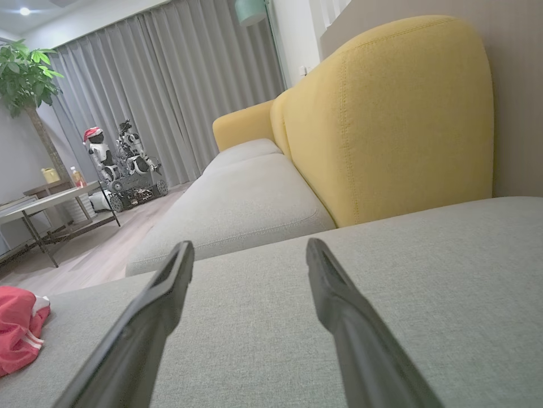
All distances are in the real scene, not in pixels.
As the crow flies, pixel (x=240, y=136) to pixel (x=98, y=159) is 190.2 centimeters.
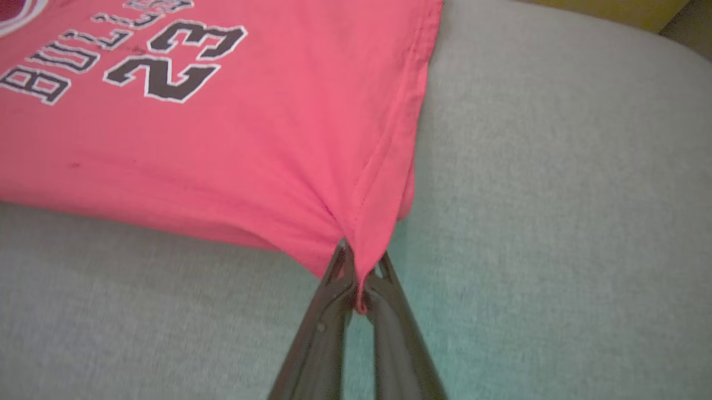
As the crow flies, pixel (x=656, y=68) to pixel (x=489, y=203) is 26.4 centimeters.
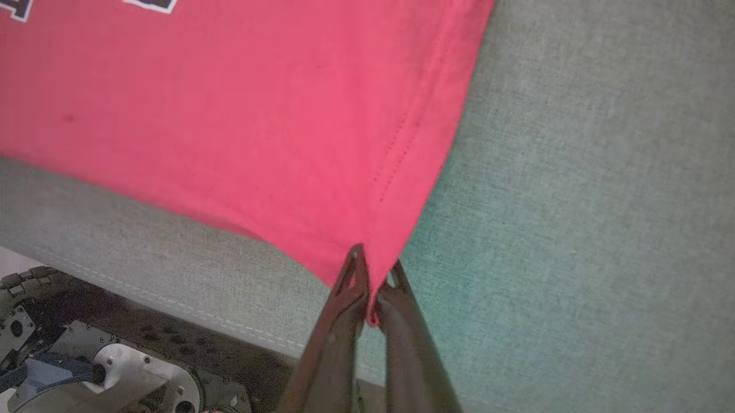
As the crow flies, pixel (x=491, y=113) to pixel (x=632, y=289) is 11.0 centimeters.
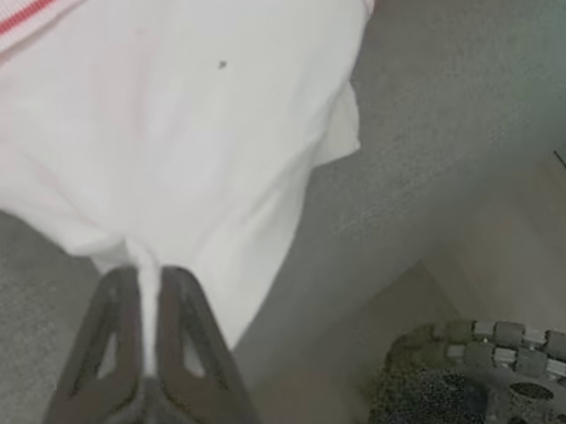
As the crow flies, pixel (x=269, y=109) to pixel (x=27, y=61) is 5.4 centimeters.
